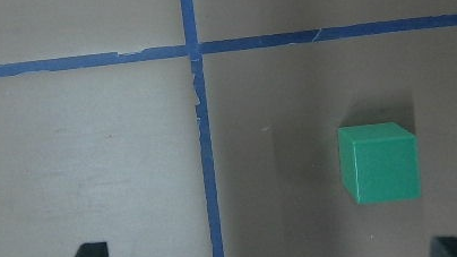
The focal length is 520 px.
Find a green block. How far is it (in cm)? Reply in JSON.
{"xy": [378, 154], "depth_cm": 39.5}
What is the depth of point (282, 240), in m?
0.452
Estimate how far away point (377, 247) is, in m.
0.455
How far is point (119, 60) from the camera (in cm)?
43.2
